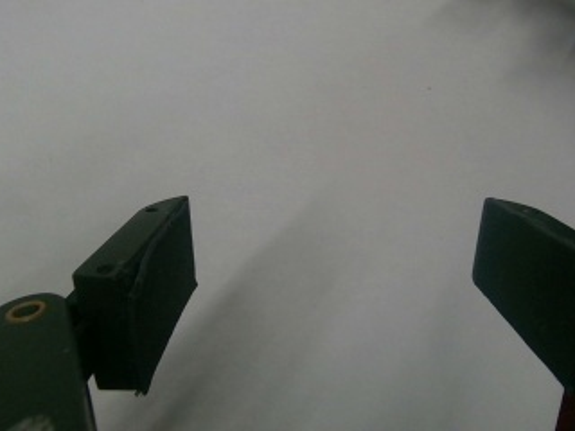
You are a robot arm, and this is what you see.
[request] Find the depth of pixel 69,33.
[reply] 0.183 m.
[request] Of the two, pixel 63,180 and pixel 536,69, which one is farther back?
[reply] Pixel 536,69.
[request] Now find how far pixel 536,69 is from pixel 69,33.
[reply] 0.280 m.
